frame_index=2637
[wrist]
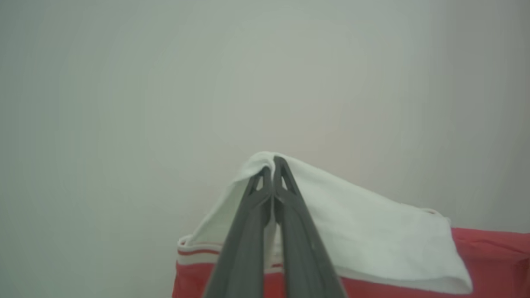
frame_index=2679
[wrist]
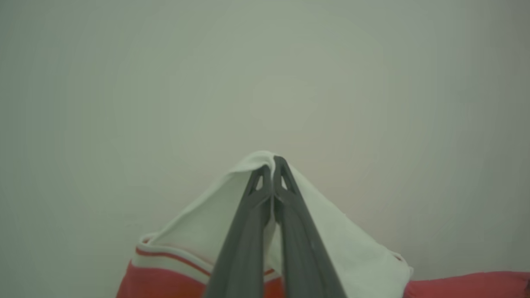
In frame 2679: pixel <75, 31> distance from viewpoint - 6.9 inches.
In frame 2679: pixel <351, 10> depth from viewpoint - 12.5 inches.
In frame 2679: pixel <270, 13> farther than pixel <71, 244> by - 3.1 inches.
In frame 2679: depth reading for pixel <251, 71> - 10.6 inches.
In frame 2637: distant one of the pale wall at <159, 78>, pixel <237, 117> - Pixel <237, 117>.
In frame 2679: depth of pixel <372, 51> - 13.3 inches.
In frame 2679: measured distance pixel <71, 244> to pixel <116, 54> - 7.7 inches.
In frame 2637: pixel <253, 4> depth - 14.1 inches.
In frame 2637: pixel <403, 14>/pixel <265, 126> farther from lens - Pixel <403, 14>.
